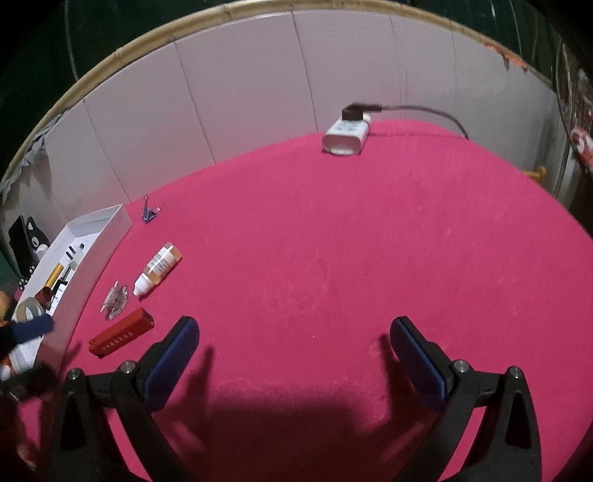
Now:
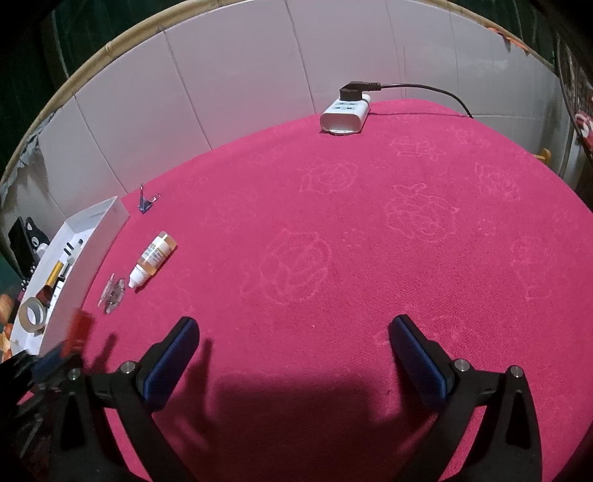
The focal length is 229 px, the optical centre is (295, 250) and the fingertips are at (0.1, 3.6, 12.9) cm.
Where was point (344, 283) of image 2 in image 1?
[343, 299]
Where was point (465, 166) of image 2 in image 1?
[460, 188]
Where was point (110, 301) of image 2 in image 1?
[113, 307]
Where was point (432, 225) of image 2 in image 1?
[425, 247]
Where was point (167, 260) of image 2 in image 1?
[172, 270]
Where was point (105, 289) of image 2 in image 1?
[109, 296]
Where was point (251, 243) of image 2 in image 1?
[255, 258]
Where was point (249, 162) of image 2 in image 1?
[252, 178]
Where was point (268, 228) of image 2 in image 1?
[271, 244]
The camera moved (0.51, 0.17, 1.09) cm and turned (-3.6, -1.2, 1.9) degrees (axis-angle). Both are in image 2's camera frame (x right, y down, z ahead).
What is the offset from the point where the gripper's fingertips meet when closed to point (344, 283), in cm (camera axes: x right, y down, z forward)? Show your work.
Match in image 1: (343, 299)
Lens distortion: small
Without the rotation = (343, 299) rotated by (3.6, 1.2, -1.9) degrees = (349, 283)
Disparity in x = 349 - 344 = 5 px, too small to triangulate
Depth ≈ 13.6 cm
Right of the camera = (x - centre x) * depth / focal length = (344 - 295) * 13.6 / 229 = 2.9 cm
Down from the camera = (y - centre y) * depth / focal length = (283 - 250) * 13.6 / 229 = 2.0 cm
From the fingertips = (right, down, depth) - fingertips = (2.9, 2.0, 13.6) - (0.1, 3.6, 12.9) = (2.8, -1.6, 0.7) cm
Between the fingers? maybe
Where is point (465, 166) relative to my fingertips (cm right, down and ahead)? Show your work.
Match in image 1: (460, 188)
Lens distortion: too large to triangulate
Depth ≈ 17.7 cm
Right of the camera ≈ 17.8 cm
Down from the camera ≈ -8.8 cm
From the fingertips = (right, down, depth) - fingertips = (17.8, -8.8, 17.7) - (0.1, 3.6, 12.9) = (17.7, -12.4, 4.8) cm
Between the fingers? no
